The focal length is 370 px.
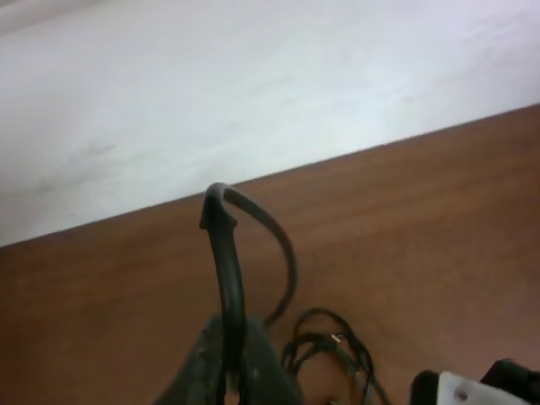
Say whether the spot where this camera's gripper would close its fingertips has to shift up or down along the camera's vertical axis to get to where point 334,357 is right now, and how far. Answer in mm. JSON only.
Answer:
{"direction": "down", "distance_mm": 173}

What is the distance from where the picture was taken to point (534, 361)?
0.467m

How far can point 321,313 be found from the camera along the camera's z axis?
20.65 inches

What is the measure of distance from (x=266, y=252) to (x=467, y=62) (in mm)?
392

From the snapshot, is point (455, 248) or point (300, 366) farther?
point (455, 248)

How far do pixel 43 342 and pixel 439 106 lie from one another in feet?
2.394

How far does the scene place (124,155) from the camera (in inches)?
20.41

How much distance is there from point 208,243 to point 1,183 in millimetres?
323

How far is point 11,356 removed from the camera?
54.7 centimetres

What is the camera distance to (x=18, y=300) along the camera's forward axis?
59.1 centimetres

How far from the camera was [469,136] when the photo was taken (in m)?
0.632

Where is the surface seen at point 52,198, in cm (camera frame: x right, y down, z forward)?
(-35.3, -0.6, 56.3)

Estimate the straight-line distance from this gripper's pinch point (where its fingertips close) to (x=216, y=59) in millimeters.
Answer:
382

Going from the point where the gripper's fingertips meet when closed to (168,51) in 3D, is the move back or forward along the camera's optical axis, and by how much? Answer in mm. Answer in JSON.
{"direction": "forward", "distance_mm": 298}

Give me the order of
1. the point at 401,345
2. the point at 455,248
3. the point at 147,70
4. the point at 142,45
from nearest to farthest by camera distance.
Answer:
the point at 142,45 → the point at 147,70 → the point at 401,345 → the point at 455,248

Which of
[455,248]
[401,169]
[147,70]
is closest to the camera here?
[147,70]

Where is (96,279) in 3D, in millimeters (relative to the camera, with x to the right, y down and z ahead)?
(-294, 130, 592)

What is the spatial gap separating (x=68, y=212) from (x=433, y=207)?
0.599 m

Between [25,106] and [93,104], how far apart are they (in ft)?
0.253

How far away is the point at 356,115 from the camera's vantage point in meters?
0.564

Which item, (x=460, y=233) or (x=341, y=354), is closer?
(x=341, y=354)

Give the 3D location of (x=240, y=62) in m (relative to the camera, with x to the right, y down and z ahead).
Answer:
(-0.036, -0.165, 0.429)

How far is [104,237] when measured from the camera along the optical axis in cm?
62.9

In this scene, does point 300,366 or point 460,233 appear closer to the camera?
point 300,366

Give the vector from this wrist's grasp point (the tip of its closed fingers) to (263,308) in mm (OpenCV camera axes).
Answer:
(-2, 122, 443)

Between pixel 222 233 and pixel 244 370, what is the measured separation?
0.113 feet

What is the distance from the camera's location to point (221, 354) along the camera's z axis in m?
0.069
